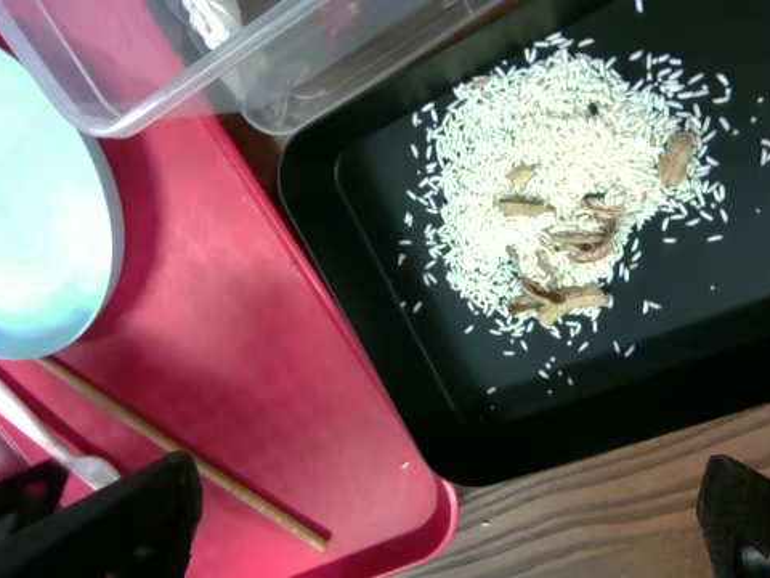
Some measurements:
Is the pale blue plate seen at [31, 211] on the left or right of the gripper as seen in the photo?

left

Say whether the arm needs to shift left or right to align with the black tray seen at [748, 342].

right

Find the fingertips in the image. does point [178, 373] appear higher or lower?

higher

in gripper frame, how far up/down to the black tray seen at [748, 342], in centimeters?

down 5.5 cm

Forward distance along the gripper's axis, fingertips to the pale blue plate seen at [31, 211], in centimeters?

21.4 cm

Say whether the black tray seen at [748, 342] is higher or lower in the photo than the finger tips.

higher

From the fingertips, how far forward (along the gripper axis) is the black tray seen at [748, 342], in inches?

5.6 in

